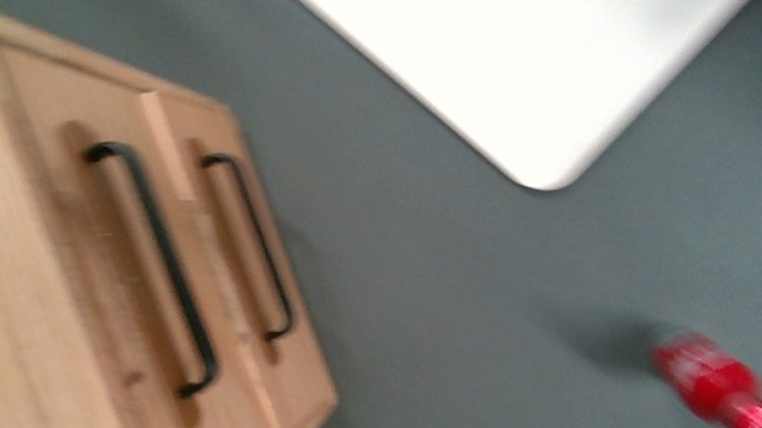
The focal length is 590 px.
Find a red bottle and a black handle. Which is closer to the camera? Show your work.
Red bottle: at (715, 385), depth ≈ 44.2 cm
Black handle: at (101, 150), depth ≈ 35.7 cm
Depths: 35.7 < 44.2
Closer to the camera: black handle
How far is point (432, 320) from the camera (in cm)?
60.7
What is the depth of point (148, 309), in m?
0.372
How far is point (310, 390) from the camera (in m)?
0.577
